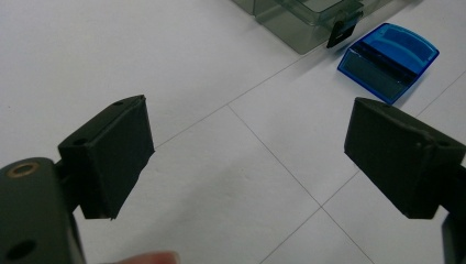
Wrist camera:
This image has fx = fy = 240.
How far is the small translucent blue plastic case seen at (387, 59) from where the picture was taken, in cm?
17.3 cm.
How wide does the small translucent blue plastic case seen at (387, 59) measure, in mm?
49 mm.
